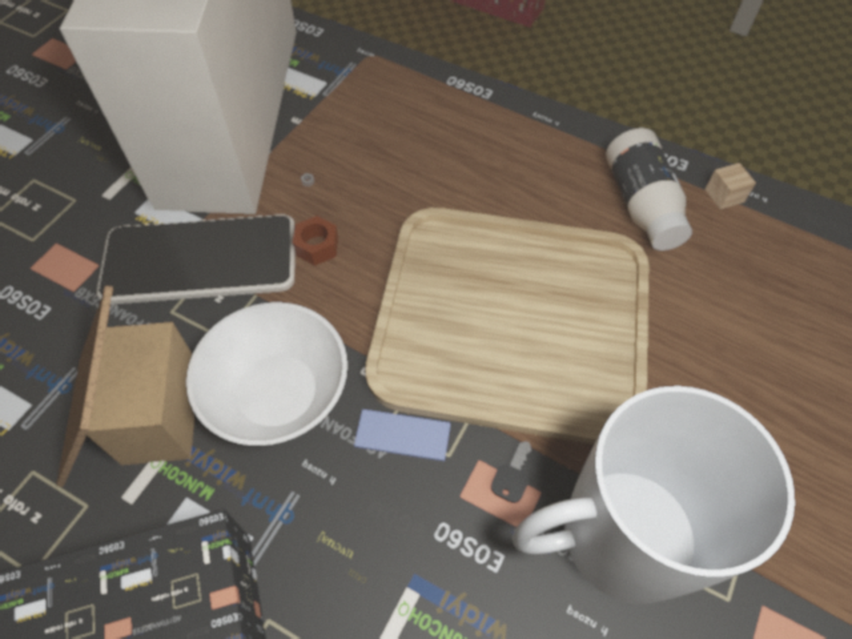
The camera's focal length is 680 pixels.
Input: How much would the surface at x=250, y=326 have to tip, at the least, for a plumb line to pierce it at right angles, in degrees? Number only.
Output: 56
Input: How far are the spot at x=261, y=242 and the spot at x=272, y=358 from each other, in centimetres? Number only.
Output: 10
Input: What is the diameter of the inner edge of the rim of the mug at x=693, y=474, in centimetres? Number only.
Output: 9
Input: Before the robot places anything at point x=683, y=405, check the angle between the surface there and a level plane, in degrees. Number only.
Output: 89
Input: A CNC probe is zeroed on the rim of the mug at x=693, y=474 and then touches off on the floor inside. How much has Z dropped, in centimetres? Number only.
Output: 12
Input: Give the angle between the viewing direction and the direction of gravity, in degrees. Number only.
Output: 31
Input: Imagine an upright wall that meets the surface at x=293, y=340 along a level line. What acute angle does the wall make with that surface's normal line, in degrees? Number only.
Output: 49
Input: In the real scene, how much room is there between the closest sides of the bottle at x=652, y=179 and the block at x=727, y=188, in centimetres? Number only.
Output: 4
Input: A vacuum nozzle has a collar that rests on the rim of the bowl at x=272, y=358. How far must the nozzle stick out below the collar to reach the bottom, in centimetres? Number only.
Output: 3
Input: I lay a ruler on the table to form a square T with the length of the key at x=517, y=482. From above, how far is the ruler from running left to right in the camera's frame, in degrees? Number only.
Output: 26
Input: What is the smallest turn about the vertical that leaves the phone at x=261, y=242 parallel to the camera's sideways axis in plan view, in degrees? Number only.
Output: 5
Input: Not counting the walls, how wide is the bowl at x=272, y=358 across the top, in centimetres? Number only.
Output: 10
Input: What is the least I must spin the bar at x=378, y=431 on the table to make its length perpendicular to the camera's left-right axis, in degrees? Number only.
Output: 81
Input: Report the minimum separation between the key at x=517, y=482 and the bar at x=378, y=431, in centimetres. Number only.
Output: 3
